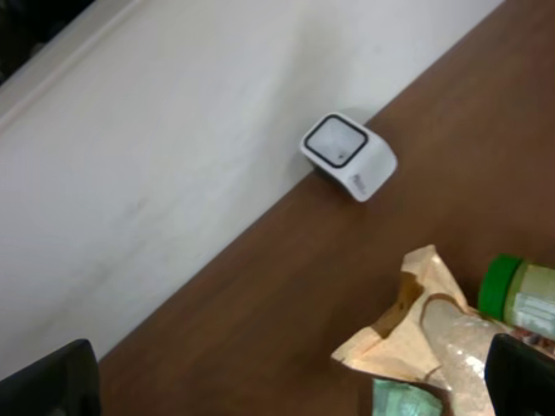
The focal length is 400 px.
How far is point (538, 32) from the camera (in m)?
0.623
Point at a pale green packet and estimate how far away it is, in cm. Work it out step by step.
Pixel: (405, 408)
Endpoints: (372, 408), (441, 411)
Span in the image = √((441 − 372)² + (411 − 408)²) = 69 px
True span ≈ 6.7 cm
Distance = focal length × true span / span in the image = 400 × 6.7 / 69 = 38.8 cm
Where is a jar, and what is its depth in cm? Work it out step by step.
Pixel: (534, 297)
Endpoints: (526, 329), (546, 268)
Span in the image = √((546 − 526)² + (329 − 268)²) = 64 px
True span ≈ 6.0 cm
Distance = focal length × true span / span in the image = 400 × 6.0 / 64 = 37.5 cm
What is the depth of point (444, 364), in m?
0.343
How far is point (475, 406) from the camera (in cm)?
34.0
